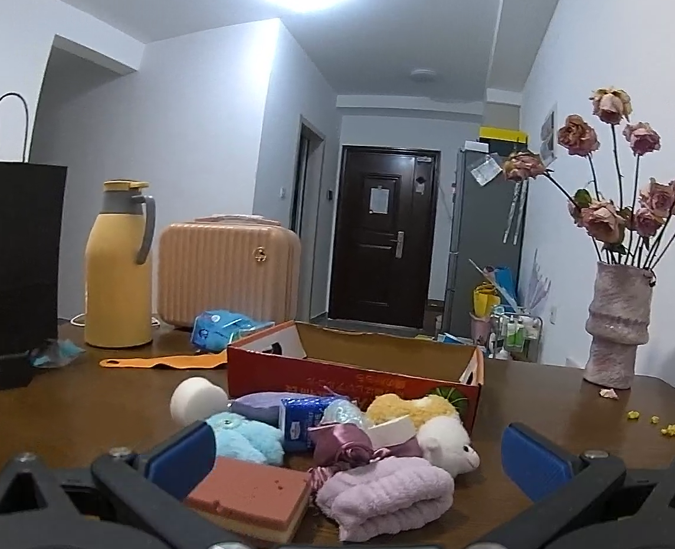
Locate the open red cardboard box with one point.
x=353, y=369
From this vantage point, how far off is the red-brown sponge? (in inches) Round it. Tell me briefly.
From the lens, the red-brown sponge is about 11 inches away.
